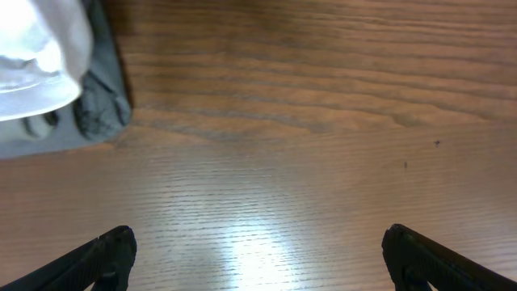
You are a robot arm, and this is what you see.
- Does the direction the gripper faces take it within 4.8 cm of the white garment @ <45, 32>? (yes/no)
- no
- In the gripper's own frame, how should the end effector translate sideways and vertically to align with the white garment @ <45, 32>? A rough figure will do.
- 0.09 m left; 0.07 m up.
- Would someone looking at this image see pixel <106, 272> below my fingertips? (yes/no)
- Yes.
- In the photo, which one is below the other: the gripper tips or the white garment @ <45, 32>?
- The gripper tips.
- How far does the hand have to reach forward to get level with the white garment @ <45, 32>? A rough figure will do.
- 0.05 m forward.
